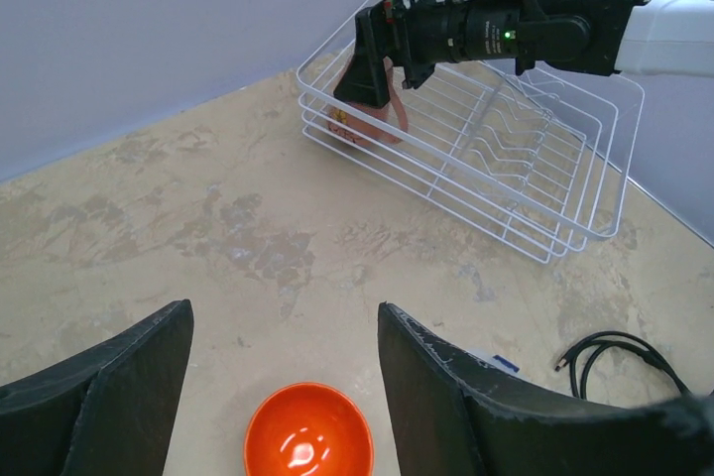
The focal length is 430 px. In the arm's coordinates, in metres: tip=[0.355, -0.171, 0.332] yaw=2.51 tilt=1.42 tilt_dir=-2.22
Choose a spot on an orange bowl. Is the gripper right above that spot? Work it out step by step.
Orange bowl: at (309, 436)
Spot straight below the gripper: (260, 435)
Gap right in the picture ≈ 0.046 m
Gap up in the picture ≈ 0.003 m
Picture right, in the arm's axes = (cos(yaw), sin(yaw)) = (cos(2.51), sin(2.51)) = (-0.807, 0.590)
Picture up, in the arm's axes = (-sin(yaw), cos(yaw)) = (-0.590, -0.807)
Move = gap right · picture right + gap up · picture up = 0.046 · (-0.807, 0.590) + 0.003 · (-0.590, -0.807) = (-0.039, 0.025) m
Goal = tip + move = (0.355, -0.171) + (-0.039, 0.025) = (0.316, -0.146) m
Length of the move = √((-0.039)² + 0.025²) = 0.046 m
Lined up (within 0.02 m)? 0.046 ≥ 0.02, so no
